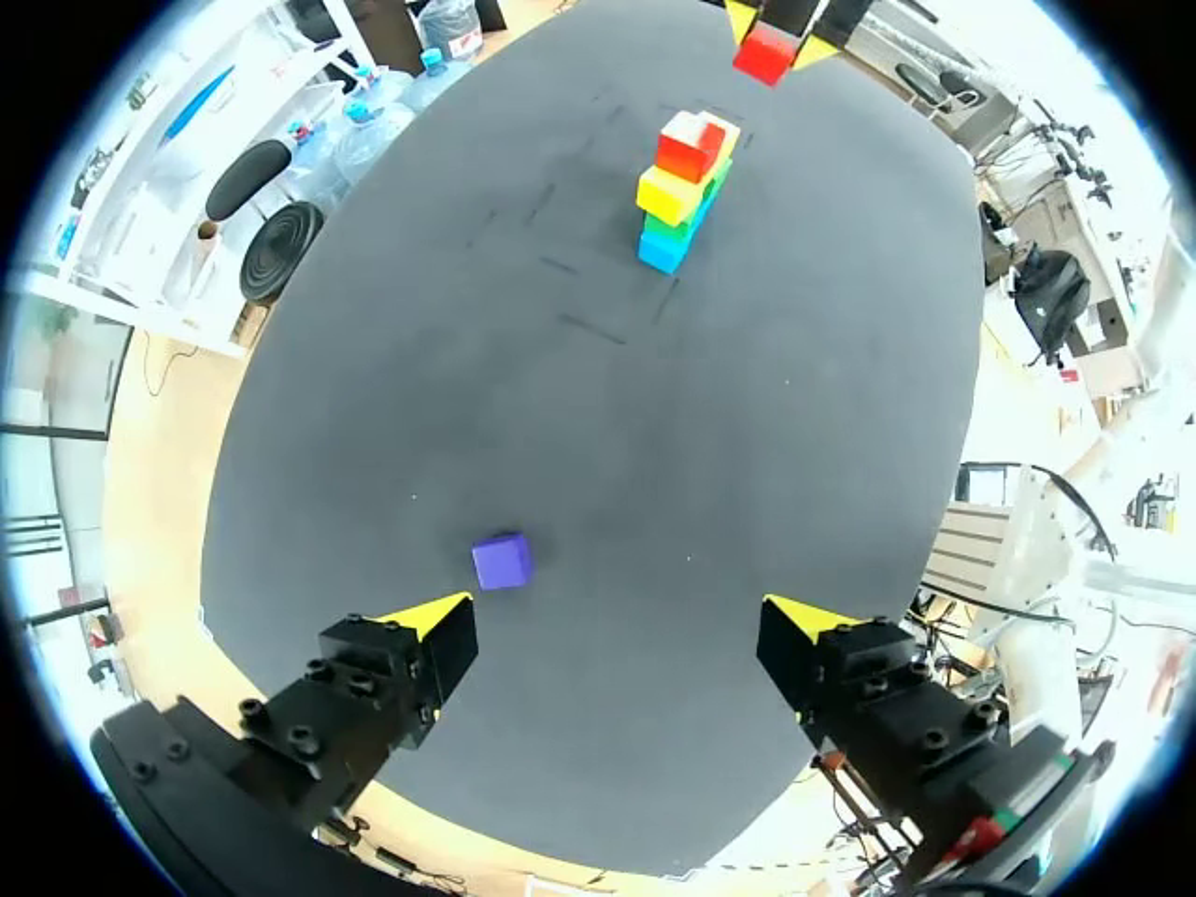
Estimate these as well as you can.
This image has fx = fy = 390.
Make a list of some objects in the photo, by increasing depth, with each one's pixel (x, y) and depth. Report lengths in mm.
- red cube: [688, 146], 160 mm
- yellow cube: [668, 197], 191 mm
- purple cube: [503, 561], 236 mm

